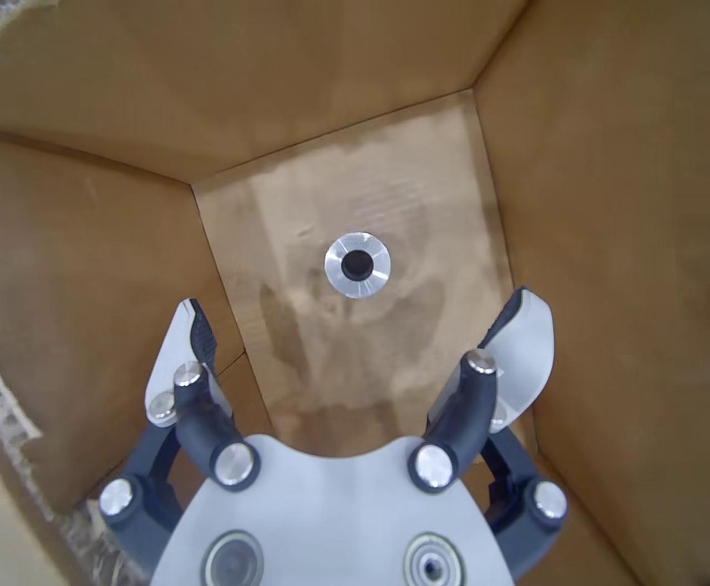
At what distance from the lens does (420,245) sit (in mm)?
194

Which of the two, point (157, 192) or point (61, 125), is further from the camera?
point (157, 192)

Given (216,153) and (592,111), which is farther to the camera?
(216,153)

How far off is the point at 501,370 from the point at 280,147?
18.9 centimetres

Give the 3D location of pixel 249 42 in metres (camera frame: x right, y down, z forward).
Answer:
(-0.033, -0.086, 0.090)

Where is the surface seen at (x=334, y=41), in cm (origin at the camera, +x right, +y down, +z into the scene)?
(-0.3, -9.6, 10.2)

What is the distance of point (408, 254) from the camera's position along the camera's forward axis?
0.641ft

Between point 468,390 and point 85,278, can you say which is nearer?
point 468,390

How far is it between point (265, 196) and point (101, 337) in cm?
13.2

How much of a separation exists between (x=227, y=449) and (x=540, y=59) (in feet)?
0.609

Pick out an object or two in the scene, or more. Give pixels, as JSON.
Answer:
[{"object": "small metal ring", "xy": [356, 264]}]

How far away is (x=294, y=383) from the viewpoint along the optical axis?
221 mm

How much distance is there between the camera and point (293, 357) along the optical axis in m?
0.218

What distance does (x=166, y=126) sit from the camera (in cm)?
12.4

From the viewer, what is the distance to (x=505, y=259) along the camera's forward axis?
0.189 meters

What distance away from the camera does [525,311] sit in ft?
0.280

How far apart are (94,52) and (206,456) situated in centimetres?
12.1

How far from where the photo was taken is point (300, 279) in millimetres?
206
